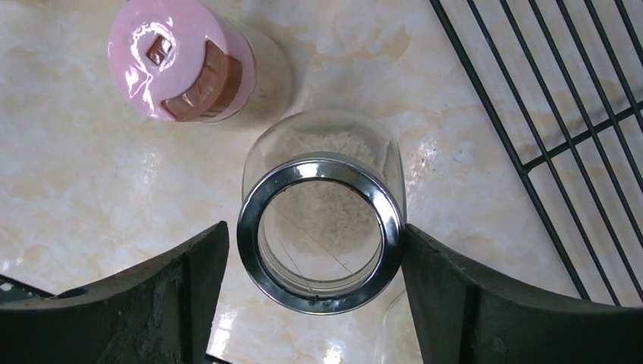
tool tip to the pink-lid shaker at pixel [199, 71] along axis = 3 centimeters
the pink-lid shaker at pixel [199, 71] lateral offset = left 4 centimeters
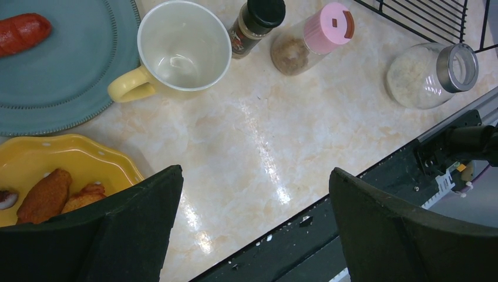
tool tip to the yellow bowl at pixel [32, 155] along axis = 7 centimeters
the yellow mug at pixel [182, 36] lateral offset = left 8 centimeters
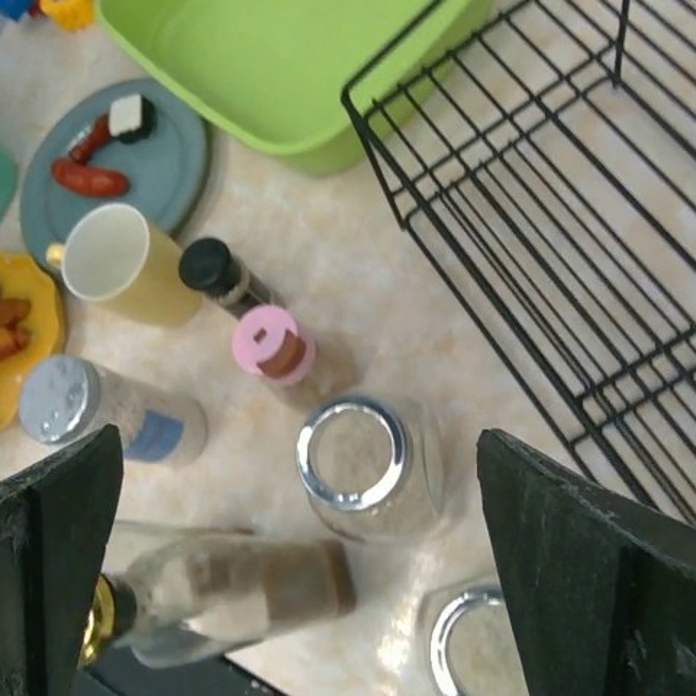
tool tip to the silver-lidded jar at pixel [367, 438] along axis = 12 centimeters
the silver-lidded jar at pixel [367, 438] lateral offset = right 3 centimeters
